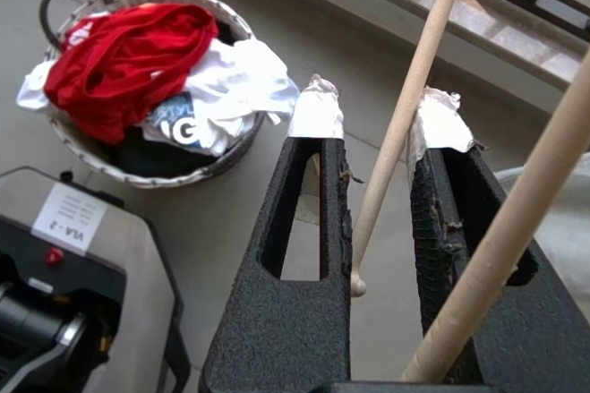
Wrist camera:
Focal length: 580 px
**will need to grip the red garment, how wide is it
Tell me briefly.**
172 millimetres, roughly.

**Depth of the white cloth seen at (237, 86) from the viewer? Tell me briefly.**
Somewhere near 988 millimetres.

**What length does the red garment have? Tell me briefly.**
Best guess, 254 millimetres.

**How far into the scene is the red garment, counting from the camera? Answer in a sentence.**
It's roughly 934 millimetres from the lens.

